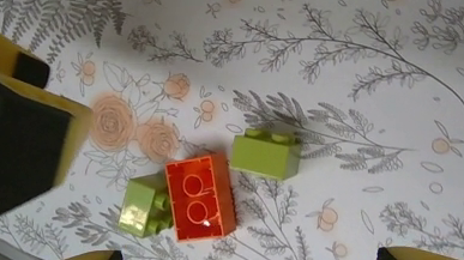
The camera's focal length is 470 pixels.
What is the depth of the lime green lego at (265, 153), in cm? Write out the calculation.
Real size ≈ 2.4 cm
Edge pixels: (262, 175), (269, 133)
Apparent size = √((269 - 262)² + (175 - 133)²) = 43 px
Depth = focal length × real size / apparent size = 470 × 2.4 / 43 = 26.2 cm
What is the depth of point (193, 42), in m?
0.307
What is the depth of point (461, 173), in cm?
24.8
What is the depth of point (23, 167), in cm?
18.3
